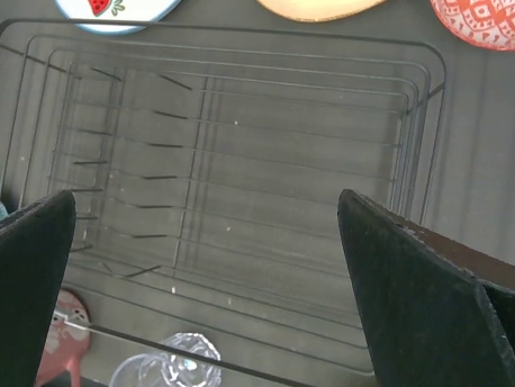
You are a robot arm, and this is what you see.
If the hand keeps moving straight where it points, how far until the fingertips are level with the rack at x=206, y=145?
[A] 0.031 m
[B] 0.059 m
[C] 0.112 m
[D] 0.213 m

[D] 0.213 m

